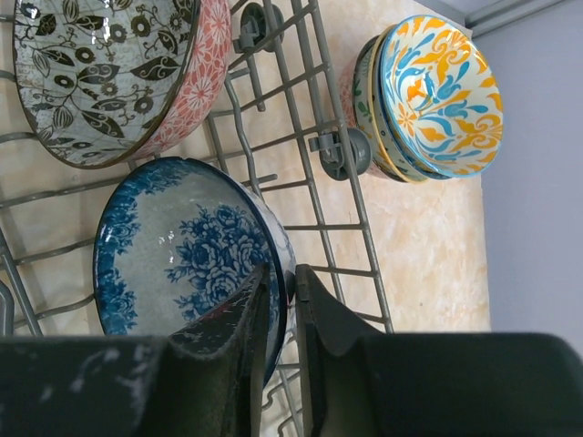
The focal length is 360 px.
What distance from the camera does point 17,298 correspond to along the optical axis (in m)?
0.172

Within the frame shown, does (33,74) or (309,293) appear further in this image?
(33,74)

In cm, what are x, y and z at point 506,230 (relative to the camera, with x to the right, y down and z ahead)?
(31.9, 1.4, 52.3)

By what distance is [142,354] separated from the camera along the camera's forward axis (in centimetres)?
3.3

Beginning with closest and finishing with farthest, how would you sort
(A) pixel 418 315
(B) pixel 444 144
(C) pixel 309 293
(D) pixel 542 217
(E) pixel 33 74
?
1. (C) pixel 309 293
2. (E) pixel 33 74
3. (B) pixel 444 144
4. (A) pixel 418 315
5. (D) pixel 542 217

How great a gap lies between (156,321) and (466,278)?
40.4cm

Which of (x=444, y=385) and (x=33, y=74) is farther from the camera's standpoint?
(x=33, y=74)

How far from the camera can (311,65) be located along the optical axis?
0.193 m

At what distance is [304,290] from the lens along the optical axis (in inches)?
4.34

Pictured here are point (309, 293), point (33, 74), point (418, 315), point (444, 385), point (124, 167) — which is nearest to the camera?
point (444, 385)

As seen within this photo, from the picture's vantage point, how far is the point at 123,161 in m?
0.141

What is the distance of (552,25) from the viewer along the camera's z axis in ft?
1.513

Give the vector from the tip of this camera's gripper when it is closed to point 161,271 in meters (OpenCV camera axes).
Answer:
(-0.070, 0.008, 0.053)

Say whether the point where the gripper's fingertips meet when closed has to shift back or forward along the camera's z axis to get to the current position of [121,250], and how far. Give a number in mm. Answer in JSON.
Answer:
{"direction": "forward", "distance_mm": 43}

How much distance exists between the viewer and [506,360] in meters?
0.033

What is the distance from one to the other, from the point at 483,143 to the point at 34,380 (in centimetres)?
30.7

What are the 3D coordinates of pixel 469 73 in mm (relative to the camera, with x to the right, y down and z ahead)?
(142, -118, 282)

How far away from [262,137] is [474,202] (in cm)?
34.8

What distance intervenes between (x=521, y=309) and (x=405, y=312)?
0.849 feet

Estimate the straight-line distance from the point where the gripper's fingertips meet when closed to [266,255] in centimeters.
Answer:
3.6

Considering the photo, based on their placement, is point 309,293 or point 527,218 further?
point 527,218

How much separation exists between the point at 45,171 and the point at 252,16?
0.499 feet

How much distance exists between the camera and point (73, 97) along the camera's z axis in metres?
0.182

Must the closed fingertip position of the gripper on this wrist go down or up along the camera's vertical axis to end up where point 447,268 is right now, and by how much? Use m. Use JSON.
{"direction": "down", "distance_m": 0.037}

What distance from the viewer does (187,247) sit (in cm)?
20.2

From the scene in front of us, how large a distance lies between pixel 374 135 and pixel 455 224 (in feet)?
0.860

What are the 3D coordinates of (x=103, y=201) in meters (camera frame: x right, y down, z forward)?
(-0.106, -0.011, 0.200)
